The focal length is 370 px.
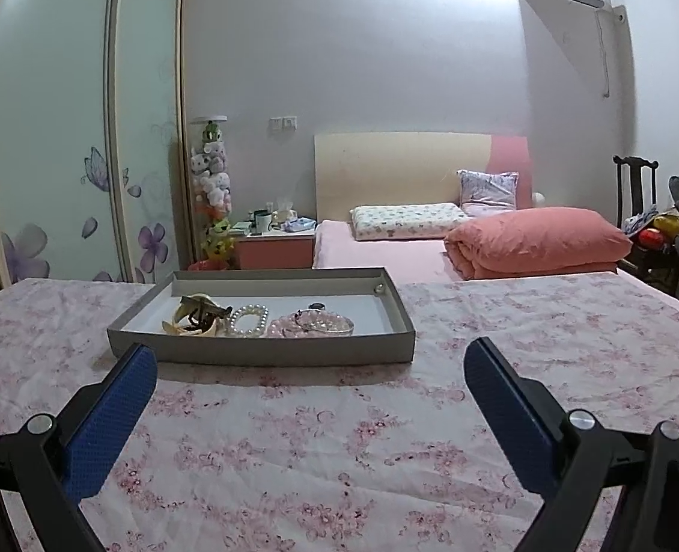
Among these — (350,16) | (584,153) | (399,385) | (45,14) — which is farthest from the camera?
(584,153)

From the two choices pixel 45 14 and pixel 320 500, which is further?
pixel 45 14

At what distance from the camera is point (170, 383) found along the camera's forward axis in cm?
31.9

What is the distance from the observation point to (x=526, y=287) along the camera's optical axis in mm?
530

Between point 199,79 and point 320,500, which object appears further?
point 199,79

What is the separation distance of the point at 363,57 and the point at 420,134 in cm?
62.7

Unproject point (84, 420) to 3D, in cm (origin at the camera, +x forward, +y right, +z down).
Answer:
(6.5, -5.6, 3.5)

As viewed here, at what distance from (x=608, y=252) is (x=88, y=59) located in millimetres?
2269

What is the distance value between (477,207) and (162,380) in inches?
83.99

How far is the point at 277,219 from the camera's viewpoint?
222.7cm

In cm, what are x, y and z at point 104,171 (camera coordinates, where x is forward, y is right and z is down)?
(138.7, -106.0, -45.2)

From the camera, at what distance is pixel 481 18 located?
198.4 cm

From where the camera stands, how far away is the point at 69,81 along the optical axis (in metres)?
1.024

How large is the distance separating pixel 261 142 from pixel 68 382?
2188 millimetres

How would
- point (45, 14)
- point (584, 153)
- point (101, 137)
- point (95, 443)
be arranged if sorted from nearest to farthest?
point (95, 443), point (45, 14), point (101, 137), point (584, 153)

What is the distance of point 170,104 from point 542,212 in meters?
2.160

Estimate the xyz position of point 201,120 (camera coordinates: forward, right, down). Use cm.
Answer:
(209.3, -87.2, -97.7)

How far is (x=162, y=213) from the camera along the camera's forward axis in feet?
6.441

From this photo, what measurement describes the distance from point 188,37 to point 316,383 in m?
2.574

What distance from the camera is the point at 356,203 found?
2.296 m

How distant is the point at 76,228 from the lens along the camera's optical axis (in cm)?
120.7

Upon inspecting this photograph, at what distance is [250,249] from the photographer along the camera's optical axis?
6.903ft

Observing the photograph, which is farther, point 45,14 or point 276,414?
point 45,14
